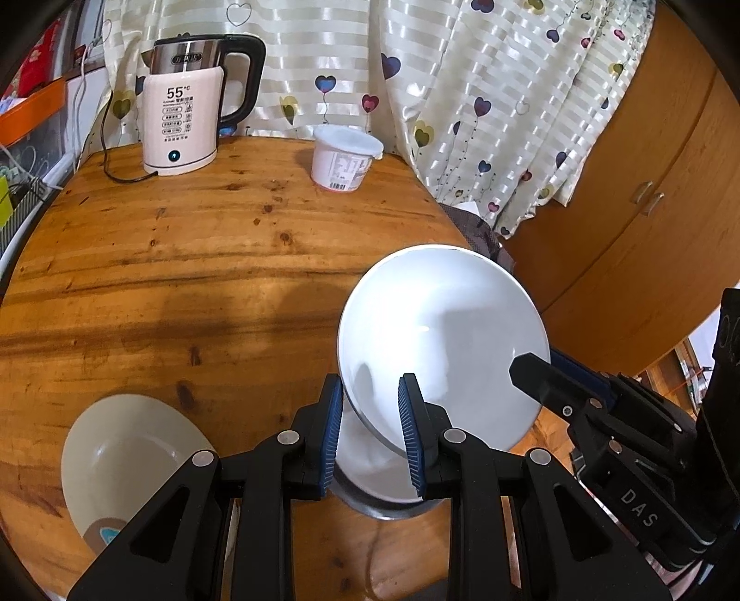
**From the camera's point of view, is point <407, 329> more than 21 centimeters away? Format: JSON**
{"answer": false}

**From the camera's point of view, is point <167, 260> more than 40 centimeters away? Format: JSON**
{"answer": false}

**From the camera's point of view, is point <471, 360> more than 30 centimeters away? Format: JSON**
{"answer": false}

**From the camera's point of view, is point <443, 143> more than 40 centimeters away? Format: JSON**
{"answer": true}

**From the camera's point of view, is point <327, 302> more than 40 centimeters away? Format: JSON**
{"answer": false}

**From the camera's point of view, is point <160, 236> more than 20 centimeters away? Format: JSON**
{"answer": true}

